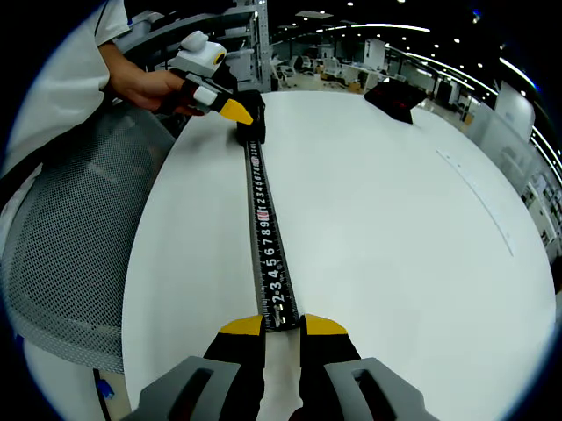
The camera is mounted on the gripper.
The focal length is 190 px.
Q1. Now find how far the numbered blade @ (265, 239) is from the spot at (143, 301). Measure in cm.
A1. 13.7 centimeters.

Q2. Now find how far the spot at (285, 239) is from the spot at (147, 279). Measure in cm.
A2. 14.6 centimeters.

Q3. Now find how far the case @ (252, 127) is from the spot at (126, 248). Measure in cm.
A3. 25.5 centimeters.

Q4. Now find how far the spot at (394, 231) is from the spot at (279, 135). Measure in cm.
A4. 23.7 centimeters.

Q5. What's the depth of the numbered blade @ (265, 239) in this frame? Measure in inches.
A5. 6.1 inches.

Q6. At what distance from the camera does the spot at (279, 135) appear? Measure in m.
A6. 0.296 meters.

